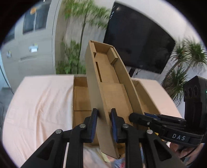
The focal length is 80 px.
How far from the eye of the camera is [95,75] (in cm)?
15.0

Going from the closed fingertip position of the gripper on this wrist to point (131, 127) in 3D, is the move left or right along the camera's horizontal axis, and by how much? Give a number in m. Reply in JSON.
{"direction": "right", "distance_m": 0.030}

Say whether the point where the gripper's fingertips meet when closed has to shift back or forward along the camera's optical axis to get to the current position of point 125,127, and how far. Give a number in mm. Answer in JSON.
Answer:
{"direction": "back", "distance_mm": 52}

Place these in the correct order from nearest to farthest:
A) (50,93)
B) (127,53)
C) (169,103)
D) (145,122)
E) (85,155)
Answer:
(145,122) → (85,155) → (50,93) → (169,103) → (127,53)

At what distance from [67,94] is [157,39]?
103.1 cm

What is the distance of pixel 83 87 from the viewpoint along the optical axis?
0.449 metres

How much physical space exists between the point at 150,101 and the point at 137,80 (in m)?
0.176

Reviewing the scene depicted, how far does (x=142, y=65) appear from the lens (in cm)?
88.3

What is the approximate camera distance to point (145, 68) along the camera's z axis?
922 millimetres

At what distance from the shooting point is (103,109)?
0.386ft

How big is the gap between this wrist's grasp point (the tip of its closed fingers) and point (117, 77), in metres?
0.123

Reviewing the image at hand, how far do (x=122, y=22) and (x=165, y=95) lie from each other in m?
0.803

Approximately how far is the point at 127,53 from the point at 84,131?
0.837 metres

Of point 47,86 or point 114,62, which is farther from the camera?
point 47,86

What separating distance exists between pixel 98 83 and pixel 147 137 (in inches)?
4.39

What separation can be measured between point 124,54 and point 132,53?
0.314ft

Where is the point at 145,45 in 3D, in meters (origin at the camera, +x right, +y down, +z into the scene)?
(0.460, -0.465, 0.696)

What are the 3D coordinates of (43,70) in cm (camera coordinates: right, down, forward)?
(-65.4, -19.0, 68.2)

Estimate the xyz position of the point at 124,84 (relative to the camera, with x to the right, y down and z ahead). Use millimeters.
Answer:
(54, -9, 202)

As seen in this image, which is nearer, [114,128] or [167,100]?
[114,128]

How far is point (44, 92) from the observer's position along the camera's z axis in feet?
1.177

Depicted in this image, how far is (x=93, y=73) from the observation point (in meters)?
0.159

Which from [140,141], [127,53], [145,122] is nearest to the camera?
[140,141]

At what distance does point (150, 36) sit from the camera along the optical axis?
61.3 centimetres

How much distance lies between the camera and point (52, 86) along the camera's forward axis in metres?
0.405

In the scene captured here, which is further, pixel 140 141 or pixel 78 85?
pixel 78 85

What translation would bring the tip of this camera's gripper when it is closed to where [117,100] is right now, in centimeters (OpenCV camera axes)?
(3.2, -0.7, 4.5)
